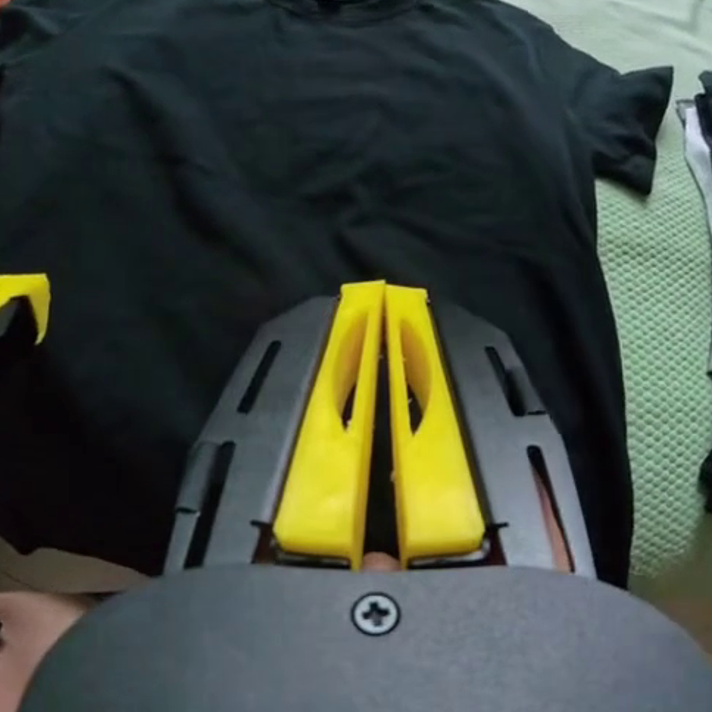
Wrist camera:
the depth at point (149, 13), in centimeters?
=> 26.6 centimeters
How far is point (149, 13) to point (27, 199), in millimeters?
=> 217 millimeters
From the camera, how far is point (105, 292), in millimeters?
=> 222 millimeters
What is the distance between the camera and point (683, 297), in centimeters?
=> 25.1 centimeters
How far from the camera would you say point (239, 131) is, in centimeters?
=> 27.4 centimeters
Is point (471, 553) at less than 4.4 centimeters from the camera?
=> no
